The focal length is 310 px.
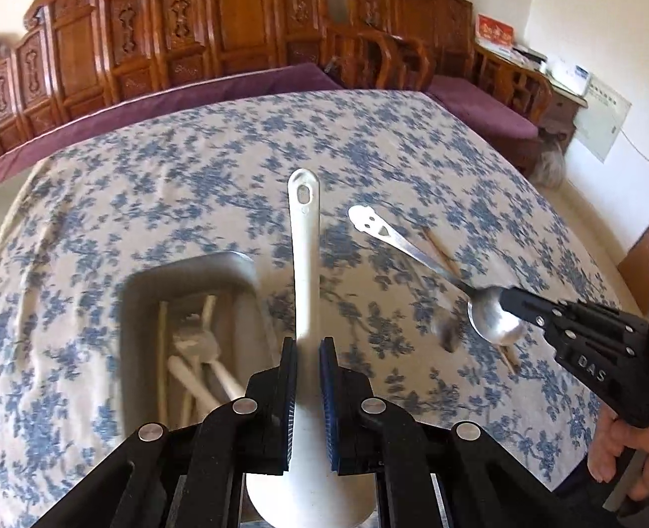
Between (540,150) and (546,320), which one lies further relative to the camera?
(540,150)

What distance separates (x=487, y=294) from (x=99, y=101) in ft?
4.651

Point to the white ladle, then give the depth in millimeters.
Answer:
(305, 281), 128 millimeters

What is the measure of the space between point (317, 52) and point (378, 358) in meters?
1.273

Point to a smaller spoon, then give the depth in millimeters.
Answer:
[445, 330], 282 millimeters

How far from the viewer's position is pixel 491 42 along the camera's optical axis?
1166 mm

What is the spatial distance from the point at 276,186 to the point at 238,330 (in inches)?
8.20

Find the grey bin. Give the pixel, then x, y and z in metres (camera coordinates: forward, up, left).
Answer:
(191, 281), at (0.262, -0.016, 0.122)

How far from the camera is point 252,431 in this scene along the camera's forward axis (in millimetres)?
73

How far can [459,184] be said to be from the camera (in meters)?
0.438

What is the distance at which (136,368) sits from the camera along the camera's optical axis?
0.669ft

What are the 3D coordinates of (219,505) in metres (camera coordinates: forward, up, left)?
(0.044, -0.048, 0.020)

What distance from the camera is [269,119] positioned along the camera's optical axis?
52.2 cm

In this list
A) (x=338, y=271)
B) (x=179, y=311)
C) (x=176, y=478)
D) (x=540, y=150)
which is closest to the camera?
(x=176, y=478)

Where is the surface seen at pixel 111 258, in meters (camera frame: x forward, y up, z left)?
(0.303, 0.008, 0.255)

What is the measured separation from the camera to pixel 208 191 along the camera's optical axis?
1.261 ft

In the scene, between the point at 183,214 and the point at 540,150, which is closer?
the point at 183,214

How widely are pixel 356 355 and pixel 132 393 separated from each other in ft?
0.625

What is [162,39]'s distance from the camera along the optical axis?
2.723 ft

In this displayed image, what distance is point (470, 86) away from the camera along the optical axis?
1.152m
